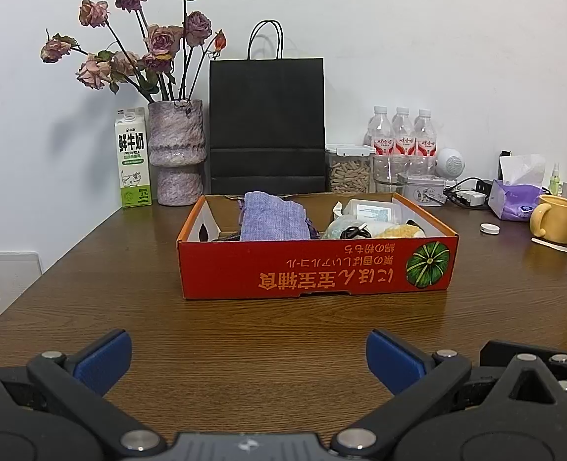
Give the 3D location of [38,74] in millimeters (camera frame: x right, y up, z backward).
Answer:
(-668, 446, -797)

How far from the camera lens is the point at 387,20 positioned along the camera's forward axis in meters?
0.823

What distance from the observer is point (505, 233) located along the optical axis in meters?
0.645

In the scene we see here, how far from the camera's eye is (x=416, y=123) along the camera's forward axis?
2.936 ft

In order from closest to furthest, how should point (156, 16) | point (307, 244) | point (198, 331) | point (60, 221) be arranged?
point (198, 331)
point (307, 244)
point (156, 16)
point (60, 221)

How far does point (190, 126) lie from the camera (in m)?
0.777

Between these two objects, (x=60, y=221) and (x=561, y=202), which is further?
(x=60, y=221)

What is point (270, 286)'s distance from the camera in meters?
0.410

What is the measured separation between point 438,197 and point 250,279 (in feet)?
1.993

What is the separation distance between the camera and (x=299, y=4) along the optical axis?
2.631 ft

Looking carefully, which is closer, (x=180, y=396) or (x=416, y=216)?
(x=180, y=396)

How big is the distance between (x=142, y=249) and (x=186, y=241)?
0.724ft

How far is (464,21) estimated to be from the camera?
0.825 meters

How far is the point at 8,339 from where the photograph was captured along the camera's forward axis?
12.02 inches

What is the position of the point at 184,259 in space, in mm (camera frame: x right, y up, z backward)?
(-107, -31, -390)

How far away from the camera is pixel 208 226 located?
0.550 m

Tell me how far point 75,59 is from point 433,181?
96.6 centimetres

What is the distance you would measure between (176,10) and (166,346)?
825 millimetres

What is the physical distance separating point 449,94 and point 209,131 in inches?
25.43

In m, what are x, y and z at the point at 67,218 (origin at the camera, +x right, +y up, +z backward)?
(-0.614, 0.037, -0.929)

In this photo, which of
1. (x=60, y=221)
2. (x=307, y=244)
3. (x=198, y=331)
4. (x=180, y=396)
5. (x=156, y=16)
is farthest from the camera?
(x=60, y=221)

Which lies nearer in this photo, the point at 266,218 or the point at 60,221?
the point at 266,218

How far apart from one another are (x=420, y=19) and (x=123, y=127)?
0.806 m
